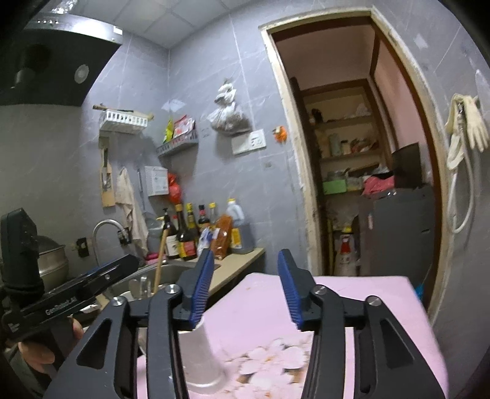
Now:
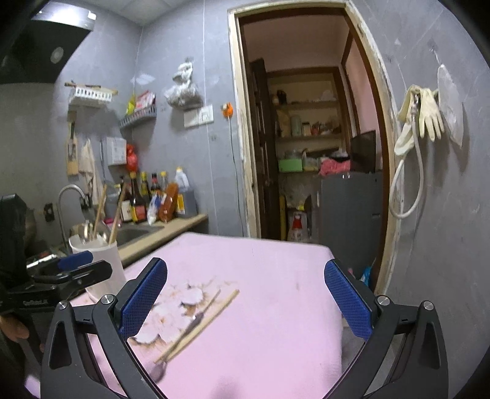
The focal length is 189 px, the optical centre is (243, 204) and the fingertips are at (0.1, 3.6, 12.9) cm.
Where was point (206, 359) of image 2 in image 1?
out of view
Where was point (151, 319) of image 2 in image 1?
[253, 394]
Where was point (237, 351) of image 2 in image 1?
out of view
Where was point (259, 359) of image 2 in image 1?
out of view
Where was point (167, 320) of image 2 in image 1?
[273, 393]
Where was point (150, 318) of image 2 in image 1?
[251, 393]
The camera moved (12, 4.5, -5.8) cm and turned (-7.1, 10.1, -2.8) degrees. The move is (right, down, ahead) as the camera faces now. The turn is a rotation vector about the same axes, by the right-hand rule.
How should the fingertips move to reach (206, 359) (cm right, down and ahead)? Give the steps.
Same point in image 1: out of view, so can't triangulate
Estimated depth ≈ 17.3 cm
Right of the camera ≈ -4.6 cm
Down from the camera ≈ 19.3 cm
From the fingertips = (right, down, depth) − fingertips = (-4.6, 19.3, 17.3) − (0.1, 3.6, 12.9) = (-4.7, 15.7, 4.4) cm
Between the fingers? no
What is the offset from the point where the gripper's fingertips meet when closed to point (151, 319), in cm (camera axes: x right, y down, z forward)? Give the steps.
Same point in image 1: (253, 394)
Lens distortion: too large to triangulate
Estimated depth ≈ 23.9 cm
Right of the camera ≈ -14.9 cm
Down from the camera ≈ 18.6 cm
From the fingertips = (right, down, depth) − fingertips = (-14.9, 18.6, 23.9) − (0.1, 3.6, 12.9) = (-15.0, 15.0, 11.0) cm
Between the fingers? no
